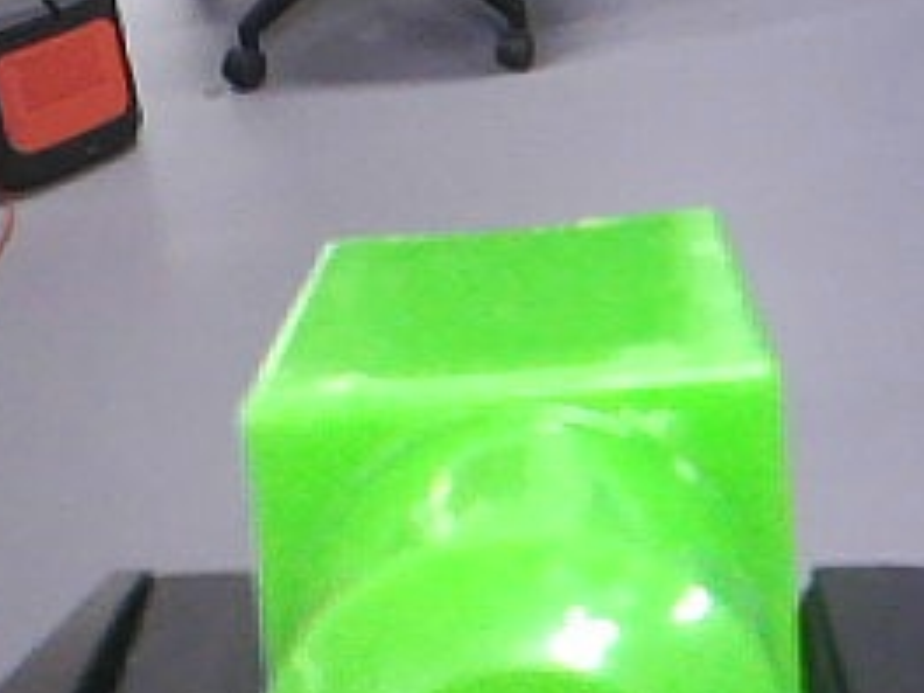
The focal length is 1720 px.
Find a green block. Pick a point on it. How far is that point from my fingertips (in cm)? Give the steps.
Where the fingertips would meet: at (516, 621), depth: about 12.0 cm
Green block: at (509, 484), depth: about 9.5 cm
Ahead = object depth - fingertip depth = 9.5 - 12.0 = -2.5 cm
Right of the fingertips: about 0.0 cm
Down from the fingertips: about -1.4 cm
Total distance = sqrt(ahead^2 + right^2 + down^2) = sqrt((-2.5)^2 + 0.0^2 + (-1.4)^2) = 2.9 cm
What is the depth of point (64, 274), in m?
2.110
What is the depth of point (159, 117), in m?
2.399
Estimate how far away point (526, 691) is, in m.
0.084
